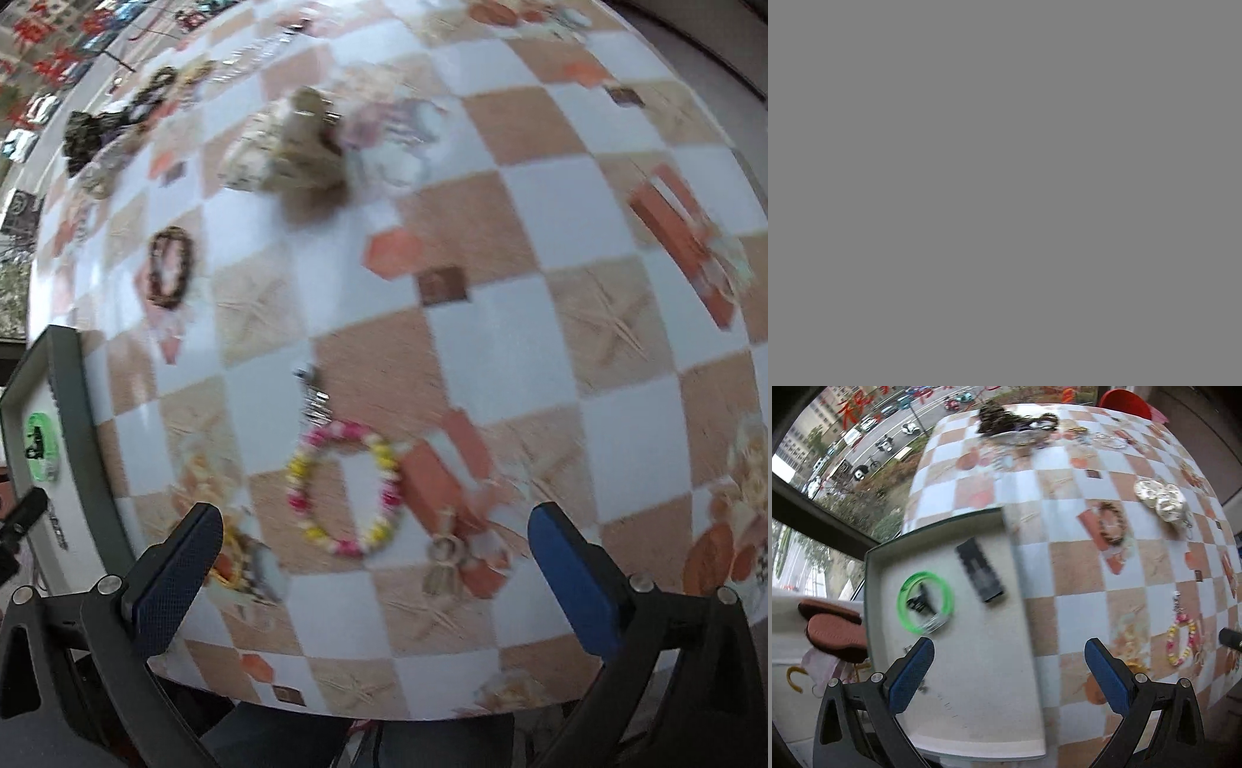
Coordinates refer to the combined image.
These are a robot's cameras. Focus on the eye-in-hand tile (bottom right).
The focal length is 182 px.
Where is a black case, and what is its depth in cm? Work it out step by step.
Pixel: (979, 569)
Opposite edges: (968, 577), (990, 564)
Size in the image = √((990 − 968)² + (577 − 564)²) = 26 px
Actual size ≈ 2.9 cm
Distance = focal length × actual size ÷ size in the image = 182 × 2.9 ÷ 26 = 20.3 cm
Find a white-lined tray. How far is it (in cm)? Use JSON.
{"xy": [977, 680], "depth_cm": 18.9}
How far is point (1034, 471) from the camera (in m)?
0.240
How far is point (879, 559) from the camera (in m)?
0.221
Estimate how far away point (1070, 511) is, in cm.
22.0
